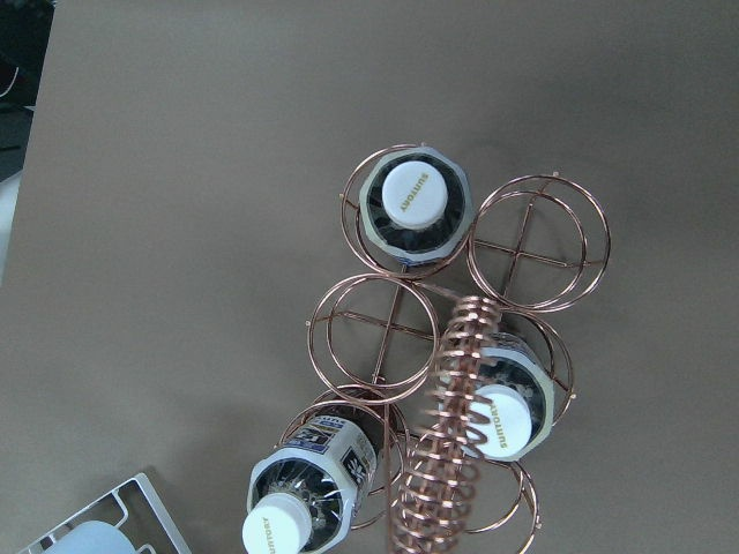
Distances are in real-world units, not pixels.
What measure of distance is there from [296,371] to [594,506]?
0.893ft

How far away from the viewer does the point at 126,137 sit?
0.499 meters

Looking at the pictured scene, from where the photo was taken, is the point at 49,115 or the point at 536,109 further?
the point at 49,115

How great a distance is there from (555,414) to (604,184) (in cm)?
19.5

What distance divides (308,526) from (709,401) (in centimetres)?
34.4

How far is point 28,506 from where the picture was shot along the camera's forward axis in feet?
1.661

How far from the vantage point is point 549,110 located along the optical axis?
450 millimetres

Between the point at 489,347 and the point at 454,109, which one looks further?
the point at 454,109

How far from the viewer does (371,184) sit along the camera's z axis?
0.281 m

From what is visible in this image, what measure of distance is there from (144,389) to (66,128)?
25.7 centimetres

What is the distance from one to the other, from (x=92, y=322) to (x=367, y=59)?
13.68 inches

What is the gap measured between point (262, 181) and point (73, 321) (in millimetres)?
223

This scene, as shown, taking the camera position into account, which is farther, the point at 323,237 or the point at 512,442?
the point at 323,237

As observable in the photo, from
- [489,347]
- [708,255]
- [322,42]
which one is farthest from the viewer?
[322,42]

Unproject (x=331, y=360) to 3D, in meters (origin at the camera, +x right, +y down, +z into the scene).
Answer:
(-0.033, 0.071, 0.471)

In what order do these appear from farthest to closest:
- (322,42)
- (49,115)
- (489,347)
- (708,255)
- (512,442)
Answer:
(49,115) > (322,42) > (708,255) > (489,347) > (512,442)

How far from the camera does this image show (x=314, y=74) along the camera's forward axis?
1.562 feet

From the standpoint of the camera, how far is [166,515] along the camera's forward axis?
486 mm

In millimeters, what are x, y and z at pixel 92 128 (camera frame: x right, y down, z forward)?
(-260, -142, 503)

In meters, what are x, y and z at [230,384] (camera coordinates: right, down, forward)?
(-0.125, 0.094, 0.482)

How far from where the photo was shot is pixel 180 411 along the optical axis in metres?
0.488

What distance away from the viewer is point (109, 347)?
1.634 feet

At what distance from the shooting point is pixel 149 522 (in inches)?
19.05
